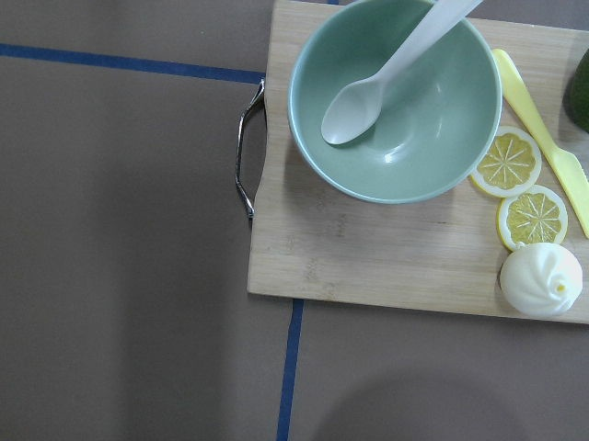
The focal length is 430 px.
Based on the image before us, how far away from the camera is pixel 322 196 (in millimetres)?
348

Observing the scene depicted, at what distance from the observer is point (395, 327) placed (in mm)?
358

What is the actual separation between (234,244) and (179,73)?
150 mm

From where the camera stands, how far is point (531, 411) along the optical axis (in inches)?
14.18

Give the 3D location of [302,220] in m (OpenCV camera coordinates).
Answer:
(0.005, 0.002, 0.348)

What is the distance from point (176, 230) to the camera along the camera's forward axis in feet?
1.163

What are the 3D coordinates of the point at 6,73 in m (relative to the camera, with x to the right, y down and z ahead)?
(-0.240, -0.122, 0.352)

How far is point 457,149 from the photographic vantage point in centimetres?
29.8

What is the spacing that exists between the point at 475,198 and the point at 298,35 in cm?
19.7

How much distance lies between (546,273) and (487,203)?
69 mm

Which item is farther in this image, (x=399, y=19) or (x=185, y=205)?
(x=185, y=205)

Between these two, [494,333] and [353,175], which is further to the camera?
[494,333]

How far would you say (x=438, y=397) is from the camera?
359 millimetres

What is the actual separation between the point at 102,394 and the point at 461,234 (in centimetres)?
32.8

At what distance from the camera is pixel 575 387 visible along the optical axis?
0.360m

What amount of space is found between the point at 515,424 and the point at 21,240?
44.4 cm

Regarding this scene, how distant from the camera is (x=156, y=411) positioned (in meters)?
0.357

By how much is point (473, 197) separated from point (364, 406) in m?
0.197

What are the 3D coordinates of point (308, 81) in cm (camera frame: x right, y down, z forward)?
(0.9, -9.6, 29.6)

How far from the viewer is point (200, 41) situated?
352 mm
